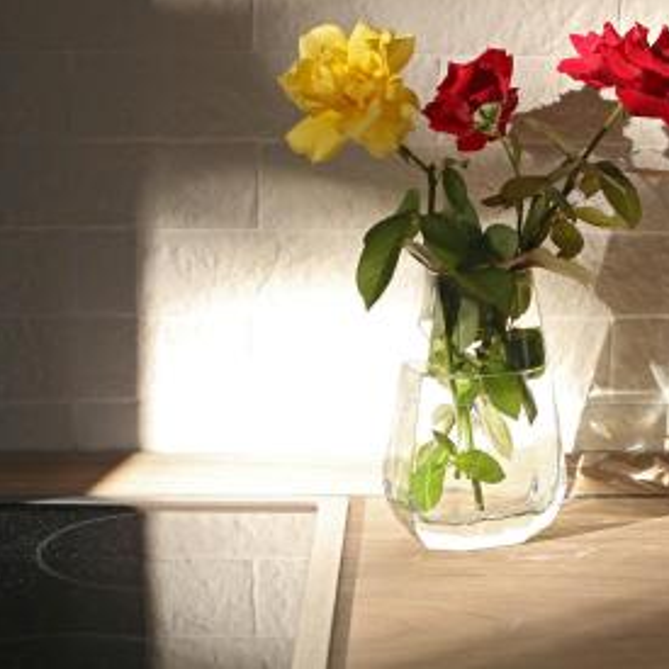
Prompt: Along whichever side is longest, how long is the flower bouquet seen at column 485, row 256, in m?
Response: 0.33m

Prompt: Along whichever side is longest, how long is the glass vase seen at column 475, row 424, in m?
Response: 0.17m

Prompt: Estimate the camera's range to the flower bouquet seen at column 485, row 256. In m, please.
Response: 1.65m

